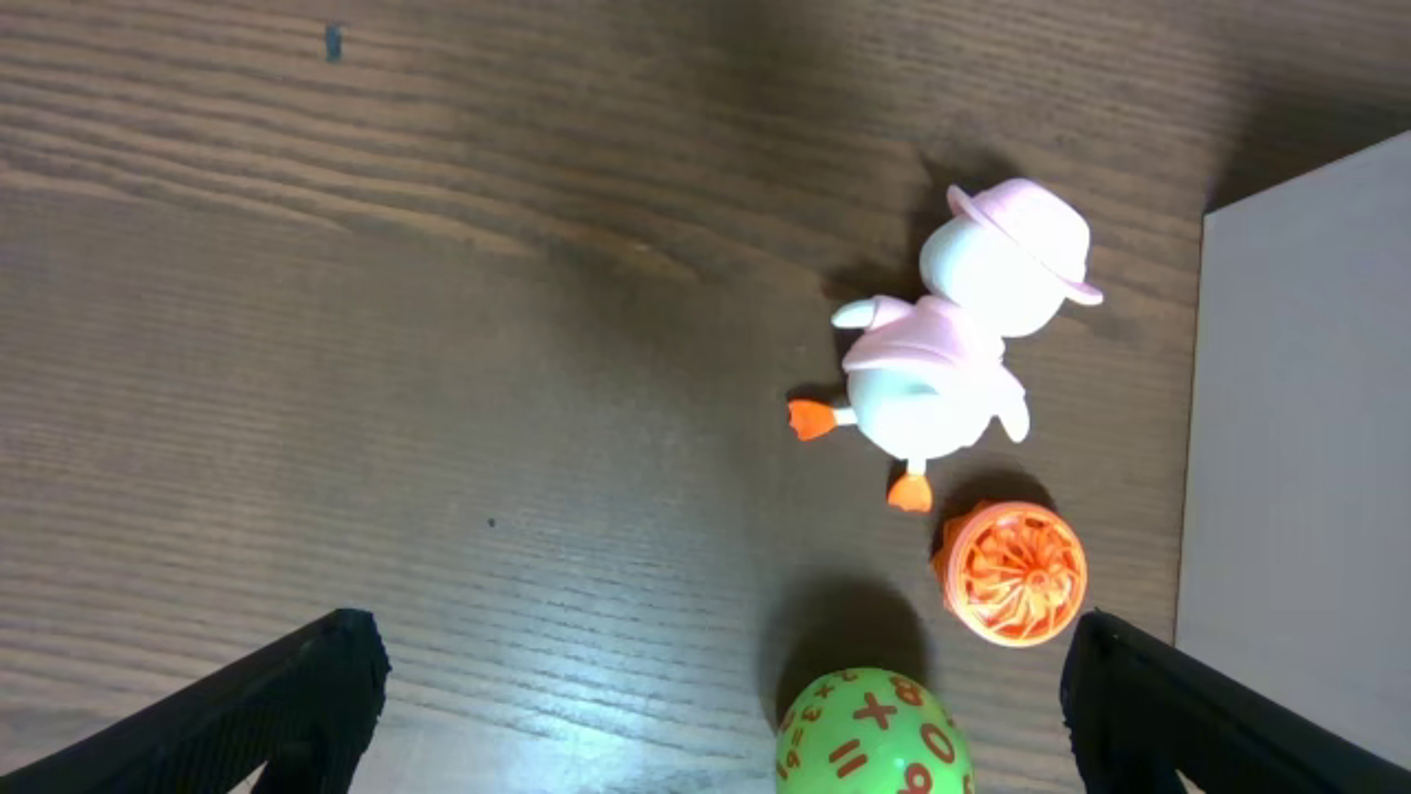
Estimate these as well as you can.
How wide does the small orange wheel @ (x=1010, y=563) measure in cm? Just the number. -> 5.3
how far between the small orange wheel @ (x=1010, y=563) and the duck @ (x=933, y=384)
[cm] Just the number. -> 7.7
How far is the small orange wheel @ (x=1010, y=563) from where the picture was taken in cm? Just the number. -> 25.7
